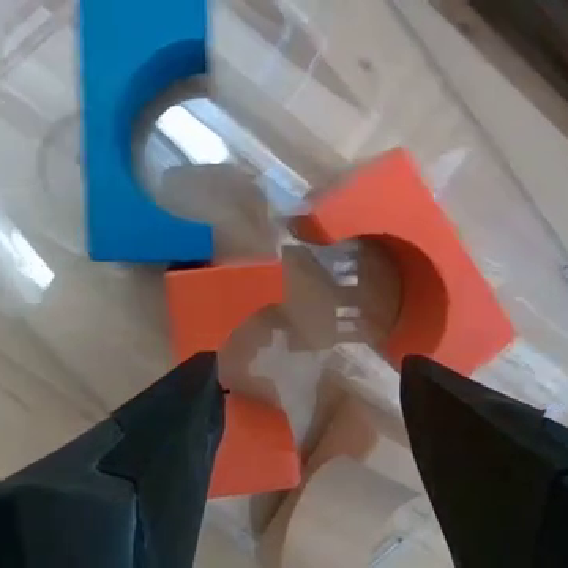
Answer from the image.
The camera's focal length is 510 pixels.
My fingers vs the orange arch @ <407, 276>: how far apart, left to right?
right: 3.2 cm

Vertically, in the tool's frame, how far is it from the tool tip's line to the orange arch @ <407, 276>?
up: 0.5 cm

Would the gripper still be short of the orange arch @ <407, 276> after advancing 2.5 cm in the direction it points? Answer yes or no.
yes

